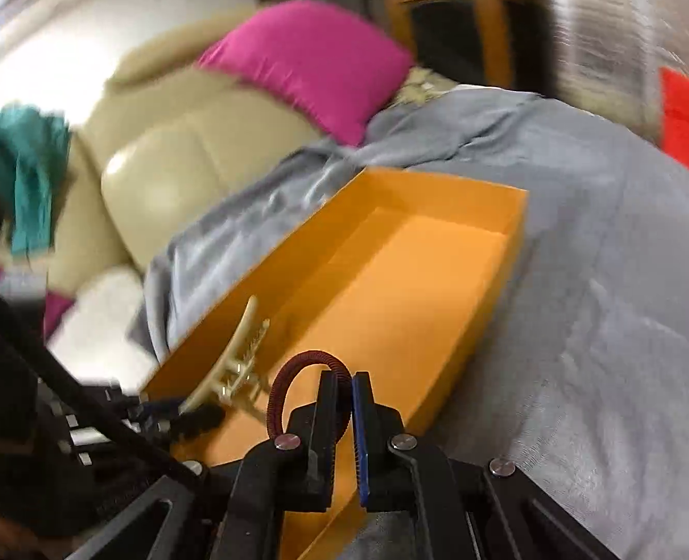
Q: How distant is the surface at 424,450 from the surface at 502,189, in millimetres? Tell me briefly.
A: Around 279 mm, point to point.
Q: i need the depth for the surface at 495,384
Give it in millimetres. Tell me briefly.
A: Approximately 199 mm.
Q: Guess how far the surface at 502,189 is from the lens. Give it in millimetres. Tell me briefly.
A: The surface at 502,189 sits about 276 mm away.
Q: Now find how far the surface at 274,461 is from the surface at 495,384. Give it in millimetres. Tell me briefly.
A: It comes to 184 mm.
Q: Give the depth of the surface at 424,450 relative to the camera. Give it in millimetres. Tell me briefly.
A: About 71 mm.
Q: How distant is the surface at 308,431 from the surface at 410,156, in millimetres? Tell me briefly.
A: I get 515 mm.
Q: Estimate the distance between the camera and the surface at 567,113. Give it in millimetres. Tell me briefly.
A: Looks like 451 mm.
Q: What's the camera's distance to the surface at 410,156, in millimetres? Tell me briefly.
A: 513 mm.
